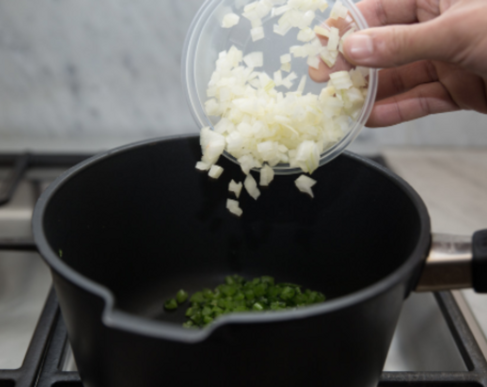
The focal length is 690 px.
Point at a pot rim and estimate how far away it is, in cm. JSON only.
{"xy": [231, 318], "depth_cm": 29.9}
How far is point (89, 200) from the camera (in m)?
0.414
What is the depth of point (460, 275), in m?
0.350
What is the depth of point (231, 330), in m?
0.304
